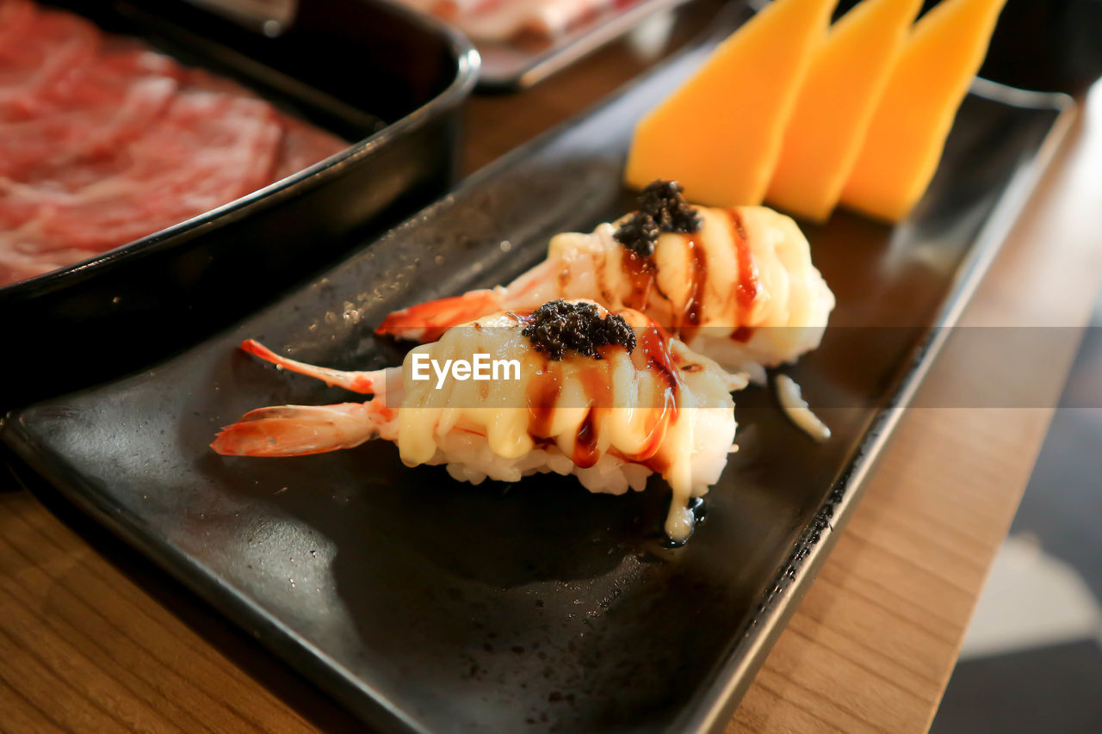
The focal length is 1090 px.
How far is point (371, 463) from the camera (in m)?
0.197
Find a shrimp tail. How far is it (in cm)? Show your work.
Position in the image: (303, 430)
Edge pixels: (211, 446), (392, 416)
Span in pixels = sqrt((392 - 211)^2 + (446 - 416)^2) = 183 px
Actual span: about 3.2 cm
Depth = focal length * actual span / span in pixels = 1090 * 3.2 / 183 = 19.1 cm
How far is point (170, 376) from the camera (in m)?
0.199
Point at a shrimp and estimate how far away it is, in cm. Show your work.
Position in the image: (528, 411)
Edge pixels: (224, 428), (731, 407)
Span in pixels = sqrt((731 - 224)^2 + (428 - 407)^2) = 507 px
Actual span: about 9.0 cm
Depth = focal length * actual span / span in pixels = 1090 * 9.0 / 507 = 19.3 cm
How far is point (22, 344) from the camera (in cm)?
18.5
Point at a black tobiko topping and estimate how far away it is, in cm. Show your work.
Position in the image: (577, 329)
Edge pixels: (524, 326), (634, 333)
Span in pixels = sqrt((634 - 524)^2 + (333 - 326)^2) = 110 px
Actual span: about 2.0 cm
Depth = focal length * actual span / span in pixels = 1090 * 2.0 / 110 = 19.8 cm
